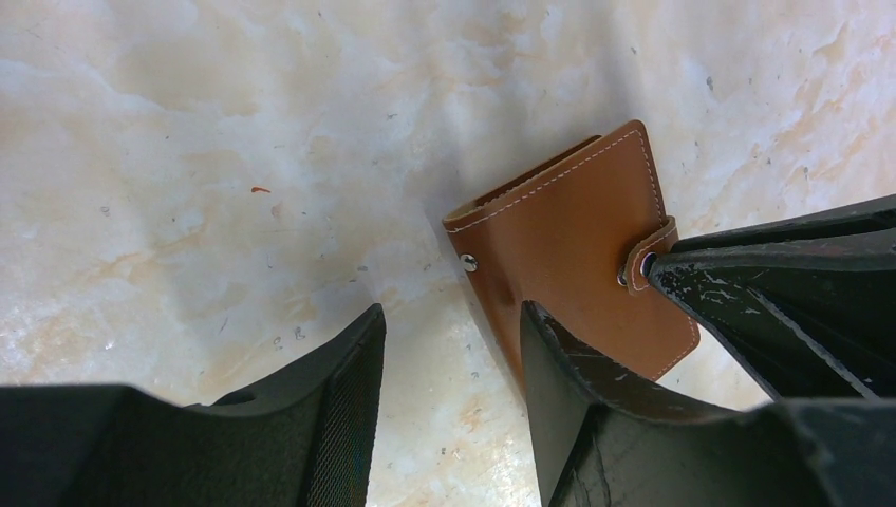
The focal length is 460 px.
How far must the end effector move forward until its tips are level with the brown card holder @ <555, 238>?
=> 0.026 metres
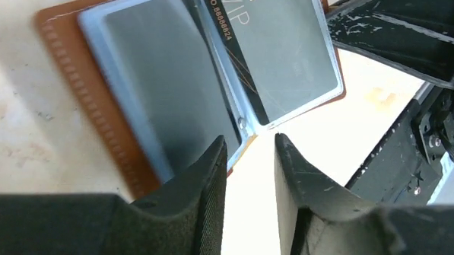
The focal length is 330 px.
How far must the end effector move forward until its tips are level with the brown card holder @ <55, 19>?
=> 0.025 metres
